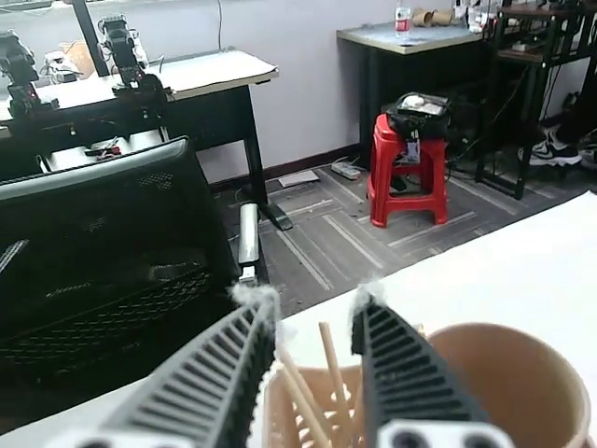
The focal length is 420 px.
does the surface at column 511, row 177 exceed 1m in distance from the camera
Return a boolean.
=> true
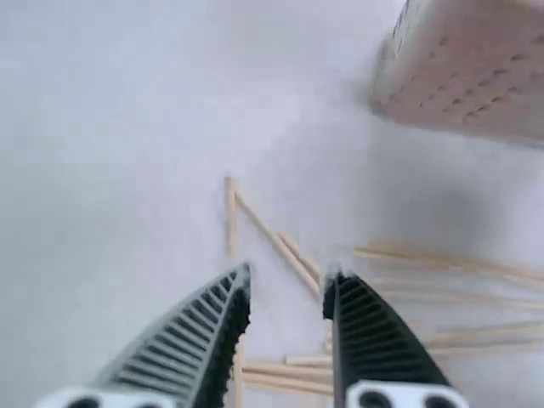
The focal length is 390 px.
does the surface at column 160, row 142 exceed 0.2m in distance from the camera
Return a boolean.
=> true
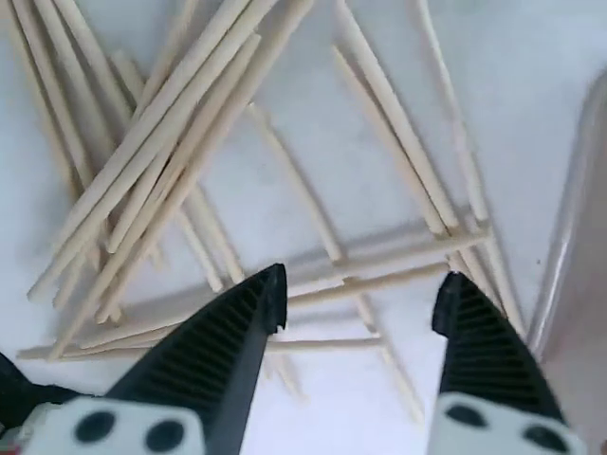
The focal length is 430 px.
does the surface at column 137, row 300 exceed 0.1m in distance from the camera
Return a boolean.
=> true
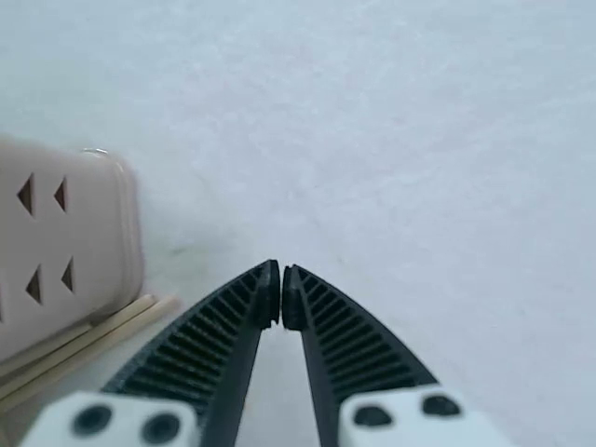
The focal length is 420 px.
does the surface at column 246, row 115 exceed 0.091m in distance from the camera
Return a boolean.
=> true
